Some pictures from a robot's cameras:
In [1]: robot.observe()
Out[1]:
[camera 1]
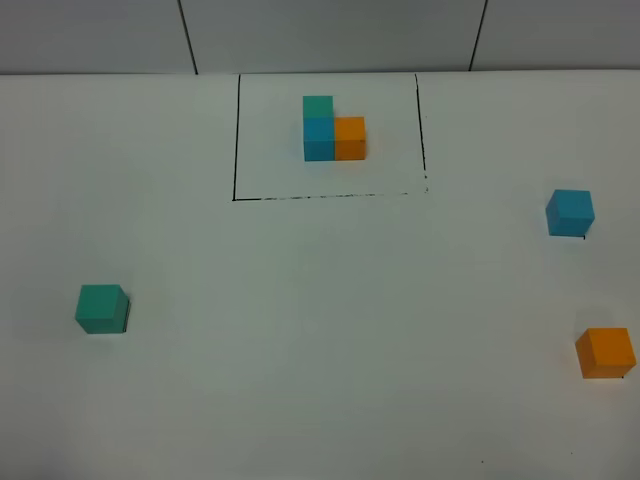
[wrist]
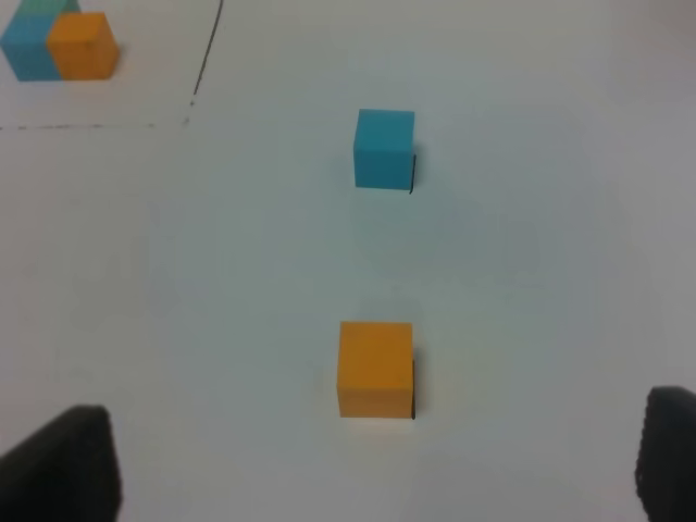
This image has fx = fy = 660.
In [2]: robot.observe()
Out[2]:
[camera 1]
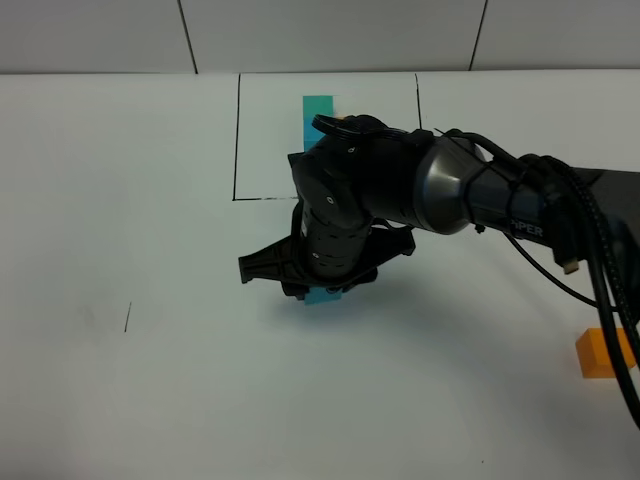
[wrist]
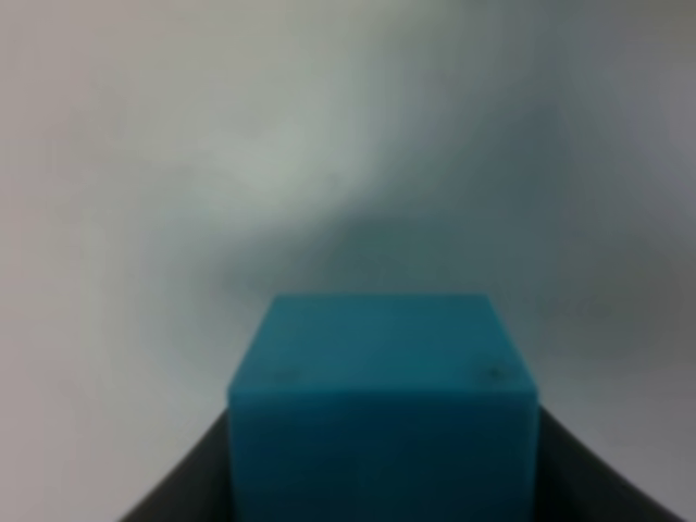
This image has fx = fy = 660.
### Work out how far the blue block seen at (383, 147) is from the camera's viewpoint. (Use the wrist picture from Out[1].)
around 46.4 cm

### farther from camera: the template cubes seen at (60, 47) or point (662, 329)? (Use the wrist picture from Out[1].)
the template cubes seen at (60, 47)

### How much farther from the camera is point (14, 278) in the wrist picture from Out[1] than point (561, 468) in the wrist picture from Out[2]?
34.0 cm

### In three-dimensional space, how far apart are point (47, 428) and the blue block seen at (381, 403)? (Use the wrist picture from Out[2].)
around 13.0 cm

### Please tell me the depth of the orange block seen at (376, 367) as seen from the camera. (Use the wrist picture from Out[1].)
around 35.9 cm

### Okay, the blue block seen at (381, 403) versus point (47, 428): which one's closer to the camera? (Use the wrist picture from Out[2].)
the blue block seen at (381, 403)

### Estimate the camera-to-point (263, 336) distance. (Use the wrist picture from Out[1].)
around 41.6 cm

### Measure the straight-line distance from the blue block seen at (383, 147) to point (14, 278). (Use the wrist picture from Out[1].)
around 26.5 cm

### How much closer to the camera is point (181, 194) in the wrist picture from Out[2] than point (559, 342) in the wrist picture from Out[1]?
23.4 cm

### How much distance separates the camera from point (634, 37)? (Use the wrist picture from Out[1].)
around 60.3 cm

